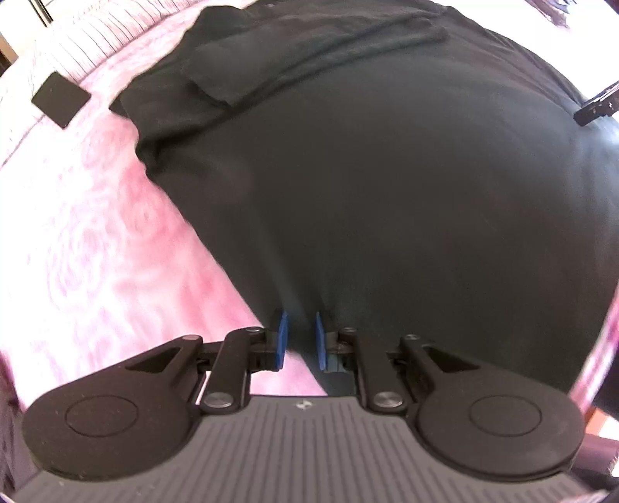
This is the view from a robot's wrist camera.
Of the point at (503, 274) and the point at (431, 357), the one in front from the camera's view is the point at (431, 357).
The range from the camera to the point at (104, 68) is 34.7 cm.
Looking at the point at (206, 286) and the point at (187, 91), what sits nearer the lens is the point at (206, 286).
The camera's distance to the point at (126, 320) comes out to 18.8 cm.
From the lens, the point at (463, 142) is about 21.0 cm away.
